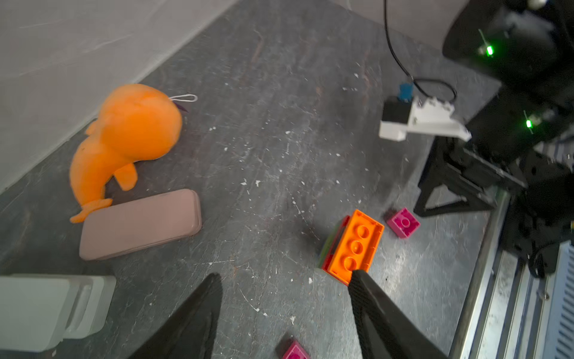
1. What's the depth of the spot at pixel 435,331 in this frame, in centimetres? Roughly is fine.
~27 centimetres
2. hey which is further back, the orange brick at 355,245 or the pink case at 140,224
the pink case
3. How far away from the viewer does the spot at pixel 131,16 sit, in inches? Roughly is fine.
~15 inches
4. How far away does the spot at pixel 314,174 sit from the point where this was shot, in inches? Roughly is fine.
~14 inches
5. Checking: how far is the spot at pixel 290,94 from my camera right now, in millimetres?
~424 millimetres
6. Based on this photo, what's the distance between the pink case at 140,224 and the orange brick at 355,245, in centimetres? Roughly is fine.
~30 centimetres
